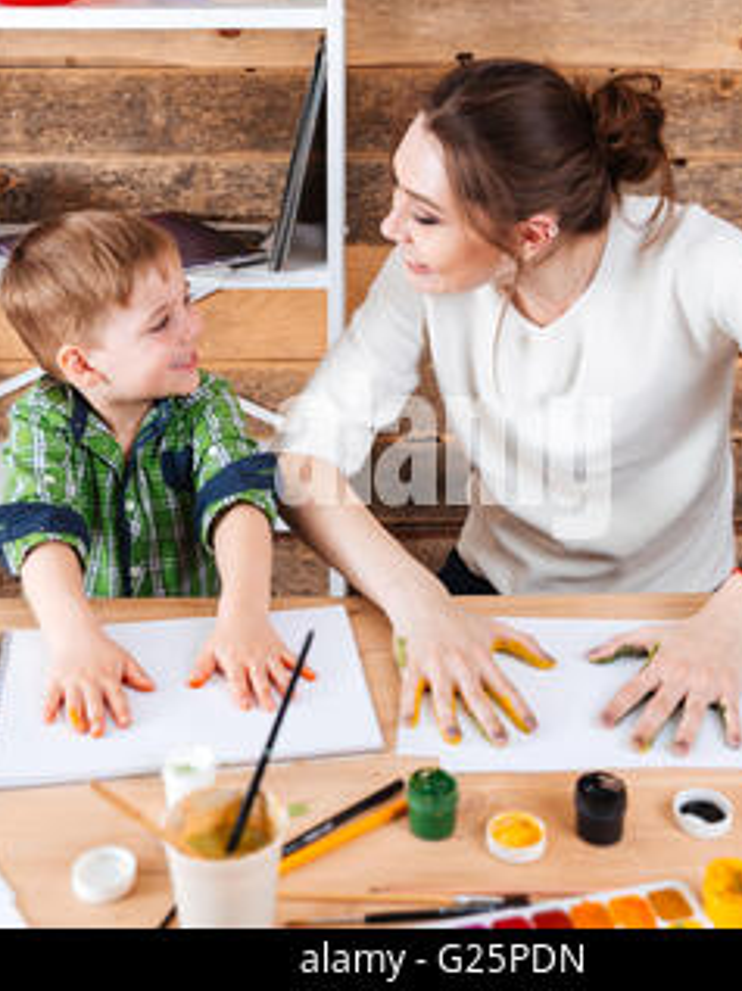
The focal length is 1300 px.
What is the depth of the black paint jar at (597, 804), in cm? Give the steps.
Edge pixels: (600, 770), (600, 847)
Physical size across the view ≈ 4.9 cm
Size in the image = 847 - 770 = 77 px
Distance = focal length * physical size / size in the image = 1300 * 4.9 / 77 = 82.7 cm
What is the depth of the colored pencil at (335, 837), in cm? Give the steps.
Edge pixels: (279, 869), (407, 803)
Physical size across the view ≈ 9.4 cm
Size in the image = sqrt((407 - 279)^2 + (869 - 803)^2) = 144 px
Distance = focal length * physical size / size in the image = 1300 * 9.4 / 144 = 84.9 cm
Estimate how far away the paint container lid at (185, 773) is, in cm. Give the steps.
Edge pixels: (175, 750), (175, 805)
Physical size across the view ≈ 3.5 cm
Size in the image = 805 - 750 = 55 px
Distance = focal length * physical size / size in the image = 1300 * 3.5 / 55 = 82.7 cm
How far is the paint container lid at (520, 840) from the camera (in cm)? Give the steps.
Edge pixels: (484, 836), (547, 836)
Physical size across the view ≈ 4.1 cm
Size in the image = 547 - 484 = 63 px
Distance = focal length * physical size / size in the image = 1300 * 4.1 / 63 = 84.6 cm
